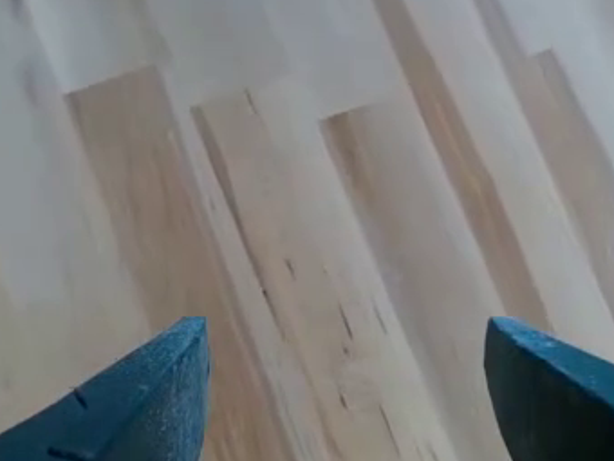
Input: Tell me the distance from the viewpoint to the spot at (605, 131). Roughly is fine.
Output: ~26 cm.
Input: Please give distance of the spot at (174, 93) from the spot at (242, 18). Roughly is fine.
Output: ~4 cm.
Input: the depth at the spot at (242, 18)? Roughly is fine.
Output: ~24 cm.
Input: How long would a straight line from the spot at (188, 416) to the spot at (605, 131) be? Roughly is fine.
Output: ~24 cm.
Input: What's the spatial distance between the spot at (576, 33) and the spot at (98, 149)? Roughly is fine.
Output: ~22 cm.
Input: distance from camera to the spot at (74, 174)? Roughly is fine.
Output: ~22 cm.
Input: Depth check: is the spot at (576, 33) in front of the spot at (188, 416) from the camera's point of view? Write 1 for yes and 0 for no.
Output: 0
